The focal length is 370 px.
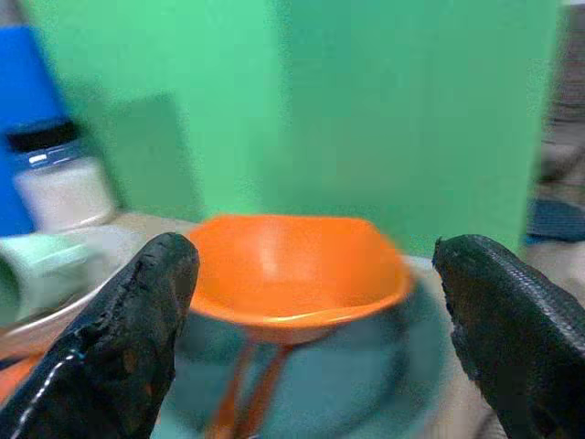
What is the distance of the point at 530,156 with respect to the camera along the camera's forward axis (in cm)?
29.1

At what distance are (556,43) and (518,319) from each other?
0.879 ft

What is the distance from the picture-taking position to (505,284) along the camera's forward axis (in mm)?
73

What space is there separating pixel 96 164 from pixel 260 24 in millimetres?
353

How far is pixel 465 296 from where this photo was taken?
0.281 feet

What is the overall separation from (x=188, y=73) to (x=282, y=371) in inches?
13.12

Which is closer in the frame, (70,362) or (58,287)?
(70,362)

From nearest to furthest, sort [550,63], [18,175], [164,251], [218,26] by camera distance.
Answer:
[164,251], [550,63], [218,26], [18,175]

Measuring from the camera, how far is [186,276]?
91mm

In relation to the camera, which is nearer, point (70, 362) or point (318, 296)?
point (70, 362)

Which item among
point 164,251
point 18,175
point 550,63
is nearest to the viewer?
point 164,251

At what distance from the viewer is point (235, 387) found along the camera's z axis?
0.853ft

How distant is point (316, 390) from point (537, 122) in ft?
0.836

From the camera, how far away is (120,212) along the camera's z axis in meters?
0.604

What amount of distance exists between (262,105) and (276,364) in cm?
25.5

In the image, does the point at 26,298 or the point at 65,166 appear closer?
the point at 26,298

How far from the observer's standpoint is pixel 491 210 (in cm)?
32.4

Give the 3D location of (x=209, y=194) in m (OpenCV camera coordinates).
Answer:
(-0.110, -0.029, 0.493)

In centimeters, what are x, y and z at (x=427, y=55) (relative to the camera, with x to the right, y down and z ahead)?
(10.7, -12.7, 29.2)

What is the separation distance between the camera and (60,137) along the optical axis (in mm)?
506

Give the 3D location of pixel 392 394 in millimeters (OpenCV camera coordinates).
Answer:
(63, 113, 233)

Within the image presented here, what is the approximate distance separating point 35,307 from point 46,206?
11.46 inches

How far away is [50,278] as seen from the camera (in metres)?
0.295
